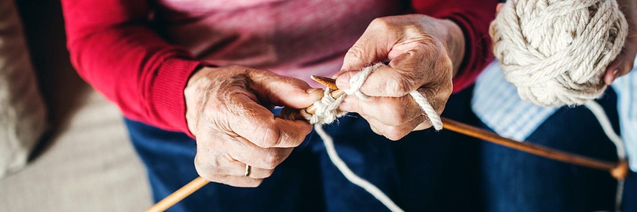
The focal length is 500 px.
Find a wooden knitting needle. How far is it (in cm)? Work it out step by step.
Position in the image: (516, 144)
Endpoints: (312, 78), (625, 175)
Size in pixels = √((625 − 312)² + (175 − 78)²) = 328 px
Real size ≈ 33.0 cm
Depth = focal length × real size ÷ size in pixels = 500 × 33.0 ÷ 328 = 50.3 cm
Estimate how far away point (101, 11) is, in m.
0.49
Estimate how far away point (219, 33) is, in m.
0.53
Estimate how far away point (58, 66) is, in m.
0.70
